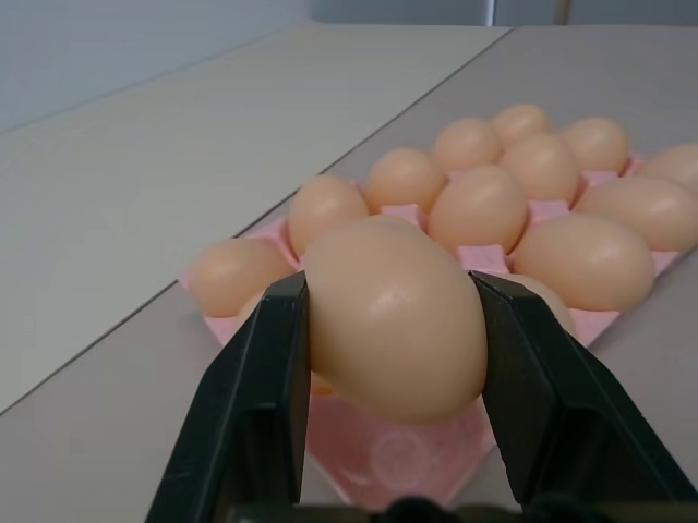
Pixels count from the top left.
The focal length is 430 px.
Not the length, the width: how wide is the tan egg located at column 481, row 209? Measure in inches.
1.5 inches
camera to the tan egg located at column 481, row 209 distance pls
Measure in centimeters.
17.2 centimeters
